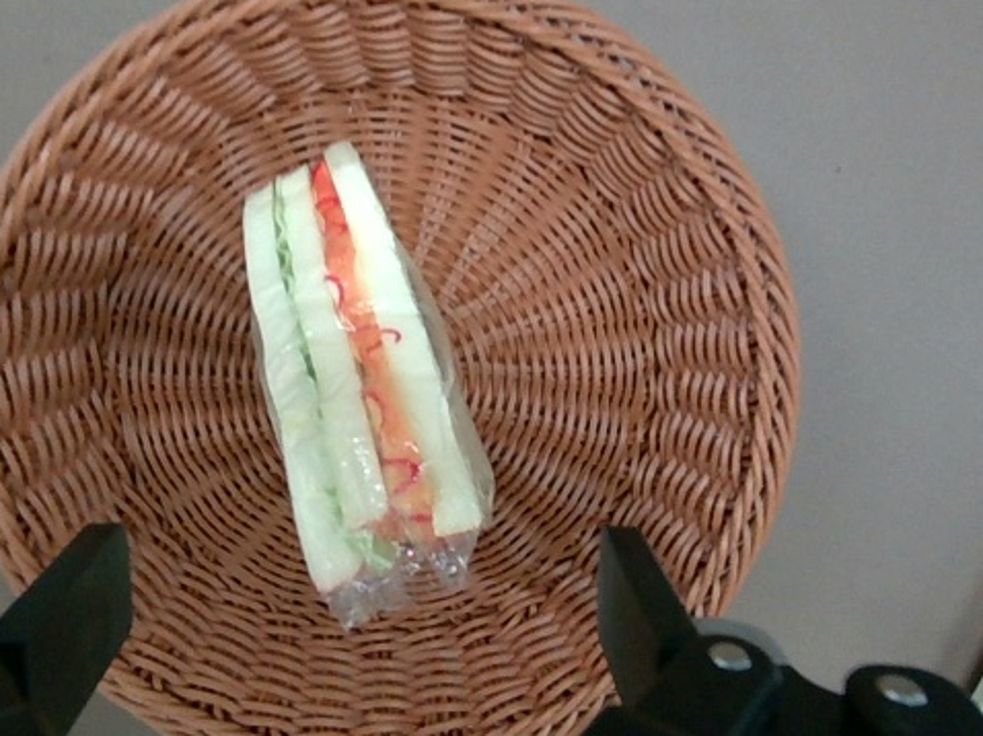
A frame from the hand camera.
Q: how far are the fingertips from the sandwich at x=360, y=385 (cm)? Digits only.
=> 6.3
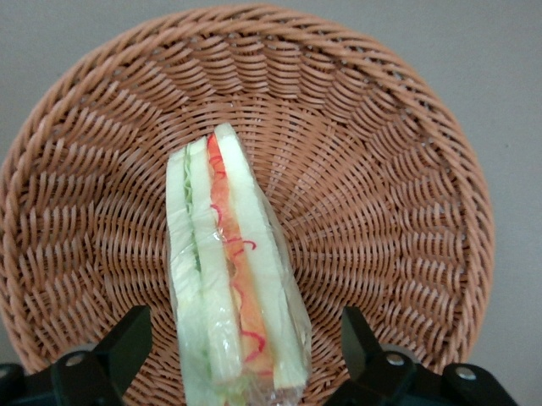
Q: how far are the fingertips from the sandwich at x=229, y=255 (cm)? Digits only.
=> 3.7
